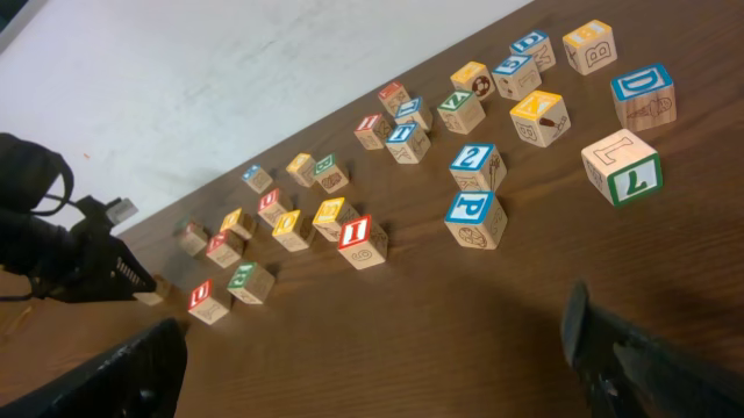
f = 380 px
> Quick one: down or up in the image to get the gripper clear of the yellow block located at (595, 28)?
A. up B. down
B
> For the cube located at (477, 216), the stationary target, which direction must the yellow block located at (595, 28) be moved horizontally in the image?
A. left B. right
A
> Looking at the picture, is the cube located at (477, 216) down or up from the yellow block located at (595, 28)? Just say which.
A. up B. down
B
